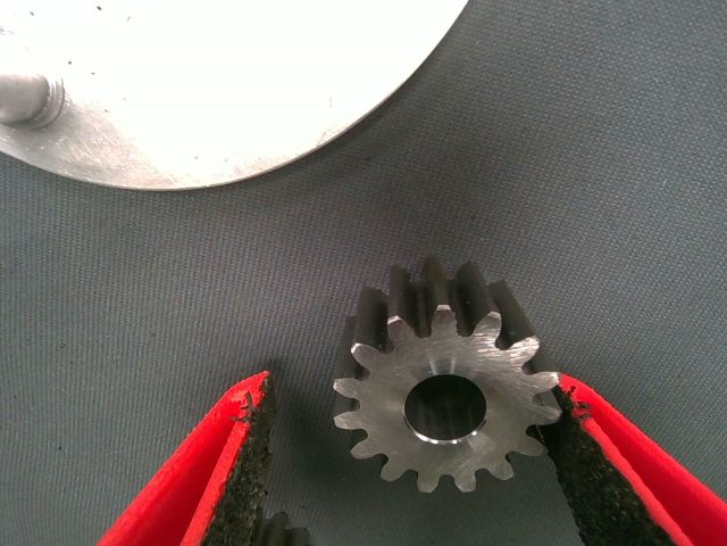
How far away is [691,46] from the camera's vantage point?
0.08 metres

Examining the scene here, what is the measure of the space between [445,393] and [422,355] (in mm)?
16

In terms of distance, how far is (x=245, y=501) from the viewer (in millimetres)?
74

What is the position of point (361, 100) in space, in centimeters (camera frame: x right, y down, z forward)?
(-0.1, -3.3, 7.9)

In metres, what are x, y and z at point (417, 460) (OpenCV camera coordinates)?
(0.010, 0.035, 0.086)

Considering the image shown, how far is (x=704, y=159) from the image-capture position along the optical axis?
87 millimetres

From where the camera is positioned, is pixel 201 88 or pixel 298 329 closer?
pixel 201 88

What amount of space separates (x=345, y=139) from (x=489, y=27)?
0.03 meters

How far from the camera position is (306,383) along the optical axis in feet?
0.36

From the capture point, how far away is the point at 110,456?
0.408ft

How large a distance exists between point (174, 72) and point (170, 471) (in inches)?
2.71

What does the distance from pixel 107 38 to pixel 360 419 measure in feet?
0.27

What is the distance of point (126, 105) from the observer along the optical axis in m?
0.08

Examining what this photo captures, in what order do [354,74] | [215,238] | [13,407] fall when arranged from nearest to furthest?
[354,74] → [215,238] → [13,407]

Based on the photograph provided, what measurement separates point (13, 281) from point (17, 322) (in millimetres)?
11

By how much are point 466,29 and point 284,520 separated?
0.437 ft

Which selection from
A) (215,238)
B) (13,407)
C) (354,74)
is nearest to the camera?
(354,74)

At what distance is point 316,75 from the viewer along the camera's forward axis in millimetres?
78

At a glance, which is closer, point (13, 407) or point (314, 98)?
point (314, 98)

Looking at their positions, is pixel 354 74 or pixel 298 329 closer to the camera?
pixel 354 74

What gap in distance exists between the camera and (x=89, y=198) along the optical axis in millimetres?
96

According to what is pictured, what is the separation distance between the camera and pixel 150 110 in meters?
0.08

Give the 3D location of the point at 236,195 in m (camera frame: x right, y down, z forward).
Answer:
(-0.028, -0.018, 0.094)
